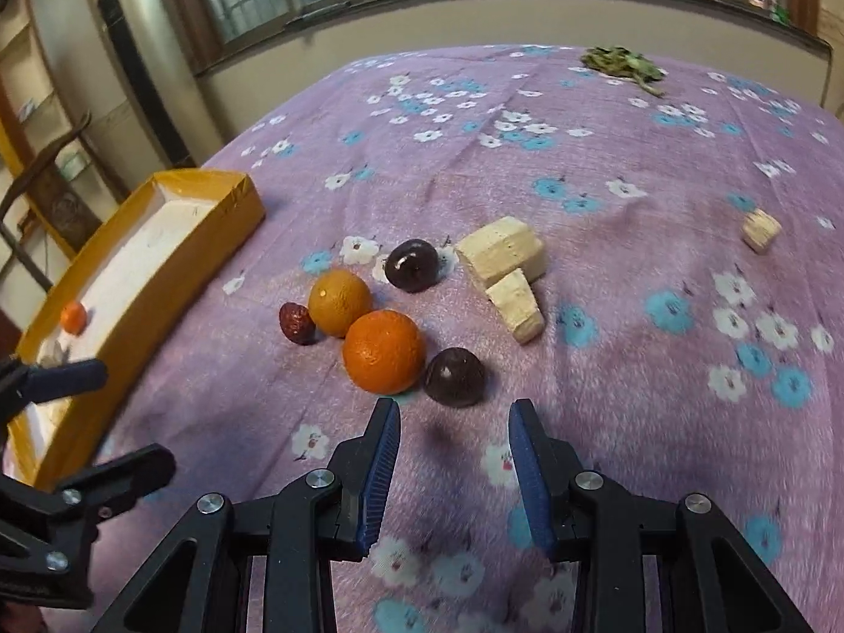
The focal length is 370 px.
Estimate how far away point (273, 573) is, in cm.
4.8
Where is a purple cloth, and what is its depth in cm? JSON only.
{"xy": [690, 361], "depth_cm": 13.9}
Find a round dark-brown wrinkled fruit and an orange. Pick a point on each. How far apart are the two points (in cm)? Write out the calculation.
Round dark-brown wrinkled fruit: at (454, 382), depth ≈ 13.6 cm
Orange: at (384, 352), depth ≈ 14.1 cm
Gap across the image ≈ 2.9 cm
Depth gap = 14.1 − 13.6 = 0.5 cm
Distance = √(gap across the image² + depth gap²) = √(2.9² + 0.5²) = 2.9 cm
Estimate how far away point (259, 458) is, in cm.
14.7
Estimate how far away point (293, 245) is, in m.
0.241
